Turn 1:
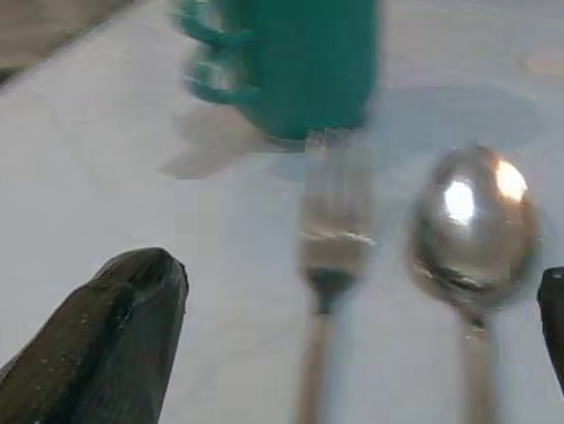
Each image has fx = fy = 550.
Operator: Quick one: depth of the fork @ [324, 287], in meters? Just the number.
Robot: 0.176
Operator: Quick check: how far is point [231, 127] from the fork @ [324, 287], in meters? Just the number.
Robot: 0.132
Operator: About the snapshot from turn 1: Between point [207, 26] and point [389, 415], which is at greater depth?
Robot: point [207, 26]
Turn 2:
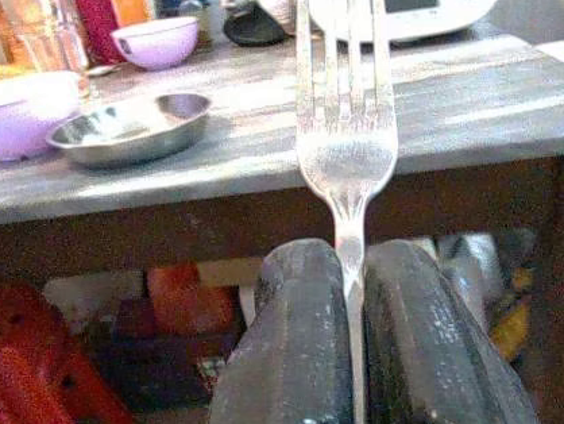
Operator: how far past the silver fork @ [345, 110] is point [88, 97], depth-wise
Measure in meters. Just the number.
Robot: 0.657
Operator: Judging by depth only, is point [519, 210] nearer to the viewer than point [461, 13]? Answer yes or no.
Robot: Yes.
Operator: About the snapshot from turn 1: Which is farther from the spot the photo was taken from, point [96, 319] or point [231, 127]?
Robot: point [231, 127]
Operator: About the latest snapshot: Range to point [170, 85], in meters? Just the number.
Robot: 0.781
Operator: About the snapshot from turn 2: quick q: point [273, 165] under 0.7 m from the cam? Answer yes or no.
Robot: Yes.
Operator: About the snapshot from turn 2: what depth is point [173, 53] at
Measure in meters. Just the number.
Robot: 0.889
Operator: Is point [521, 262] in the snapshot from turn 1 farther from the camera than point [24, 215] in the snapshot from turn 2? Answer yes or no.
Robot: No.
